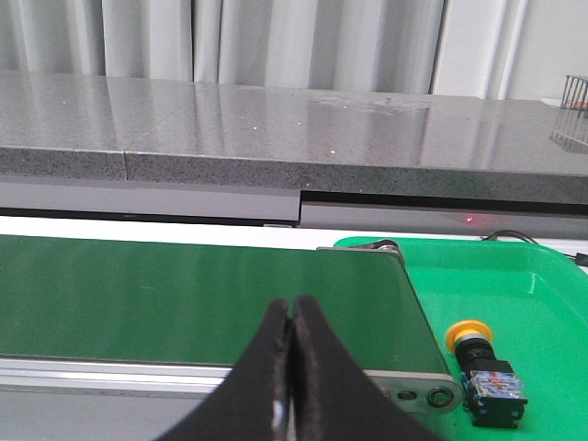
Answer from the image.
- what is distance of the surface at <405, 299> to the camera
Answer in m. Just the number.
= 0.347
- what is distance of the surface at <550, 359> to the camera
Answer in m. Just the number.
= 0.390
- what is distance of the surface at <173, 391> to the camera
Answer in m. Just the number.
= 0.276
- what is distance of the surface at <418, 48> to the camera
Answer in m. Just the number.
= 1.124
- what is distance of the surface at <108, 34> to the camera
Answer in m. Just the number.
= 1.088
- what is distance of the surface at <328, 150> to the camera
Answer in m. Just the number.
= 0.632
